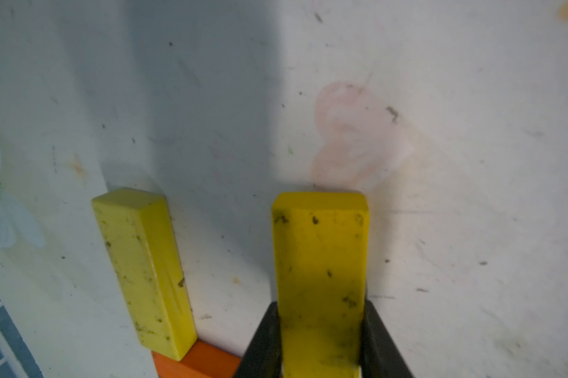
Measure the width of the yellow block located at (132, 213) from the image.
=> ~3.2 centimeters
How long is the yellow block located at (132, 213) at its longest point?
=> ~9.0 centimeters
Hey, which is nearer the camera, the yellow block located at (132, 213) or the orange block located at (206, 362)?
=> the yellow block
